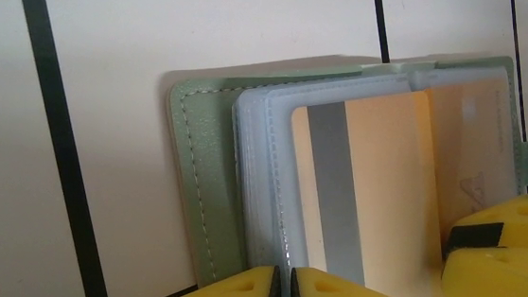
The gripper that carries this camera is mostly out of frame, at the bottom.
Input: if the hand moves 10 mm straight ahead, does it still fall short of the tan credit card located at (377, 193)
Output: Yes.
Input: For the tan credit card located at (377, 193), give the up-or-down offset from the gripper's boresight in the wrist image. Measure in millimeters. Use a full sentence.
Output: In the wrist camera image, the vertical offset of the tan credit card located at (377, 193) from the gripper's pointing line is 10 mm up.
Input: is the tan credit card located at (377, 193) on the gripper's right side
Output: Yes.
